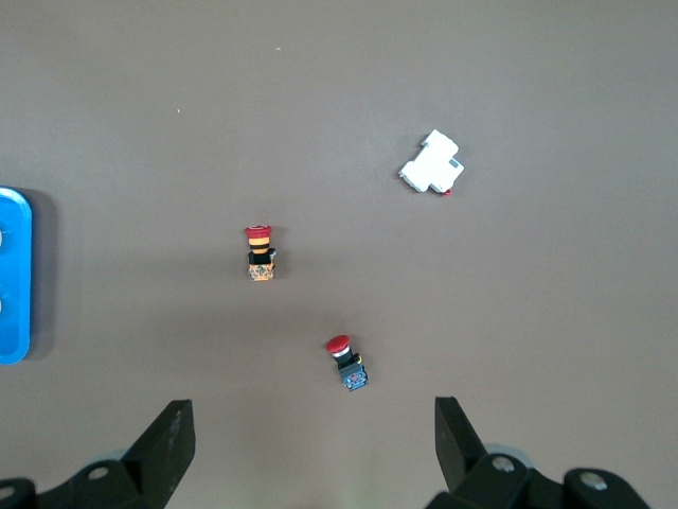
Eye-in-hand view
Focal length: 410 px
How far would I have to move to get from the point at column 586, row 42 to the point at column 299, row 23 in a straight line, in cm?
40.2 cm.
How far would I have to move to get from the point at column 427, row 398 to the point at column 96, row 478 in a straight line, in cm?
60.6 cm.
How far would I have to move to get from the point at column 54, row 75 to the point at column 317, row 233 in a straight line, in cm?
43.5 cm.
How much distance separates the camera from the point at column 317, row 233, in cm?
61.0 cm.
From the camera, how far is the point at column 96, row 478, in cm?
10.0 cm.
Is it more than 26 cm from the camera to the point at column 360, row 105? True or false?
True.
